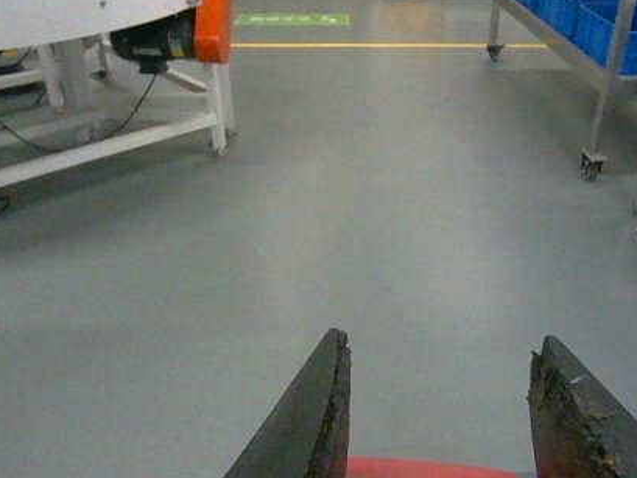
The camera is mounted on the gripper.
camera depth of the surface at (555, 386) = 8 cm
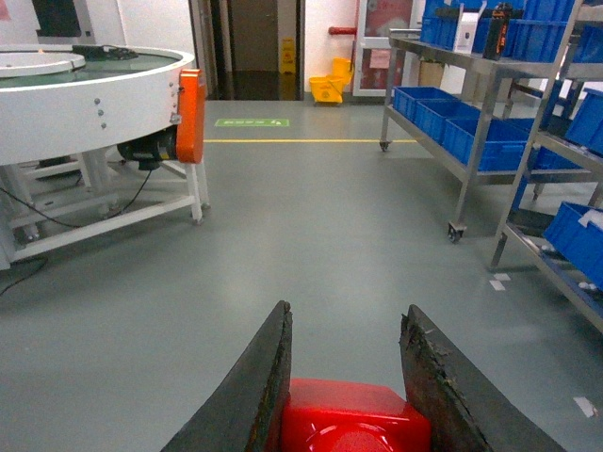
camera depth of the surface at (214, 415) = 6 cm
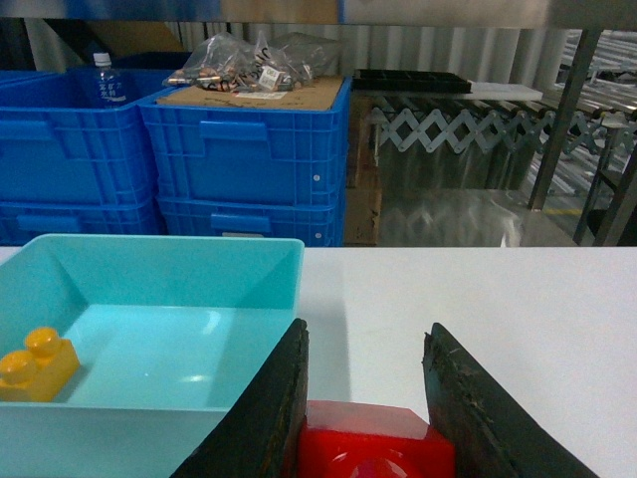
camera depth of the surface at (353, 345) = 46 cm
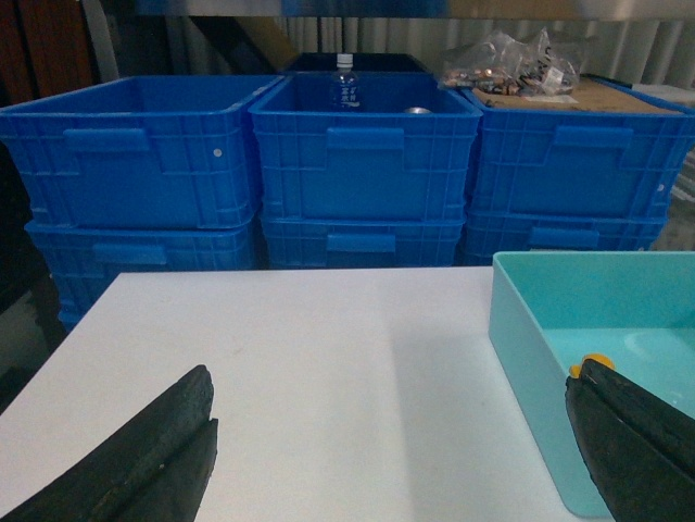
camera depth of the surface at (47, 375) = 45 cm
